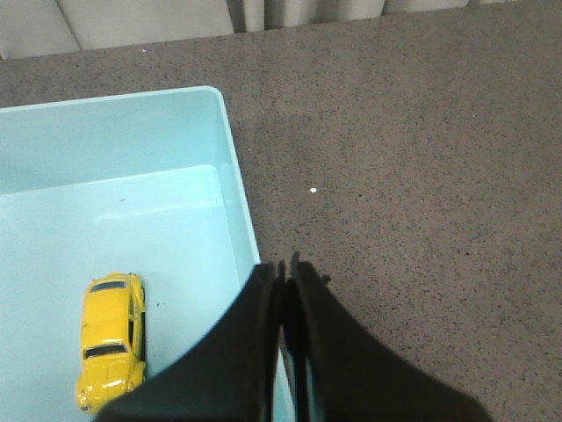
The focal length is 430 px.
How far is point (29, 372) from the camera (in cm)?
33.4
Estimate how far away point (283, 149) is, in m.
0.474
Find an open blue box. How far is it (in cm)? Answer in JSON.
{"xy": [133, 202], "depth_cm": 41.9}
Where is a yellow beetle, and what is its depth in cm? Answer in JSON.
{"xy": [111, 341], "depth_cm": 31.4}
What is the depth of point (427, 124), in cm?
51.0
